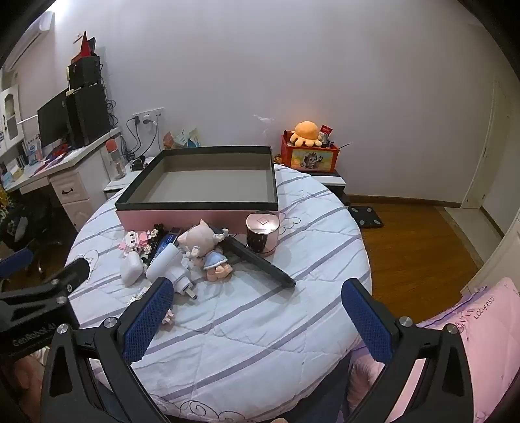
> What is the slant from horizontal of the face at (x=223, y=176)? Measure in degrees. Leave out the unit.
1
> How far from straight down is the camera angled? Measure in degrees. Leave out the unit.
52
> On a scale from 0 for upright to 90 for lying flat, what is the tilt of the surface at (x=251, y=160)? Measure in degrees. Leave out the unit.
13
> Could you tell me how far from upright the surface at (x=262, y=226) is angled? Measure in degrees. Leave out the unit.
87
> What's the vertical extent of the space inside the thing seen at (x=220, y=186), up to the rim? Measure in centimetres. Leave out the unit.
5.2
